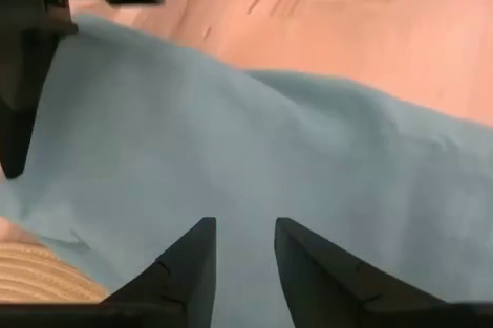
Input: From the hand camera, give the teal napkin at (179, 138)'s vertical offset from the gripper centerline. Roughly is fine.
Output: Up 1 cm
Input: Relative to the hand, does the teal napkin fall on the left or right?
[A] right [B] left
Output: B
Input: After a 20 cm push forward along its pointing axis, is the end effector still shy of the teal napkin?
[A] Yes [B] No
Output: B
